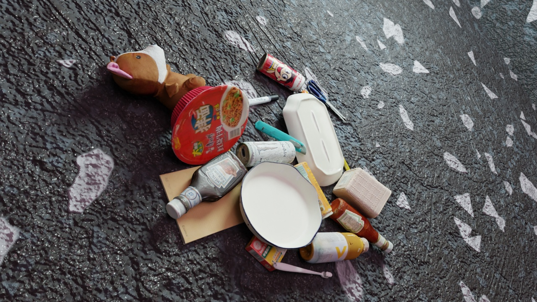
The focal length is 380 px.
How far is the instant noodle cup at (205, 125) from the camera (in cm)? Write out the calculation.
Endpoints: (204, 86), (203, 163)
Physical size ~ 16.5 cm
Size in pixels = sqrt((204 - 203)**2 + (163 - 86)**2) = 77 px
Depth = focal length * physical size / size in pixels = 380 * 16.5 / 77 = 81.4 cm
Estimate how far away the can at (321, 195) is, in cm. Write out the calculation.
Endpoints: (299, 162), (328, 216)
Physical size ~ 15.1 cm
Size in pixels = sqrt((328 - 299)**2 + (216 - 162)**2) = 61 px
Depth = focal length * physical size / size in pixels = 380 * 15.1 / 61 = 94.1 cm
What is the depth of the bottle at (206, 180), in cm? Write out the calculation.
Endpoints: (169, 215), (239, 159)
Physical size ~ 18.6 cm
Size in pixels = sqrt((239 - 169)**2 + (215 - 159)**2) = 90 px
Depth = focal length * physical size / size in pixels = 380 * 18.6 / 90 = 78.5 cm
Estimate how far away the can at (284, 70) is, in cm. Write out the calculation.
Endpoints: (260, 59), (304, 87)
Physical size ~ 14.6 cm
Size in pixels = sqrt((304 - 260)**2 + (87 - 59)**2) = 52 px
Depth = focal length * physical size / size in pixels = 380 * 14.6 / 52 = 106.7 cm
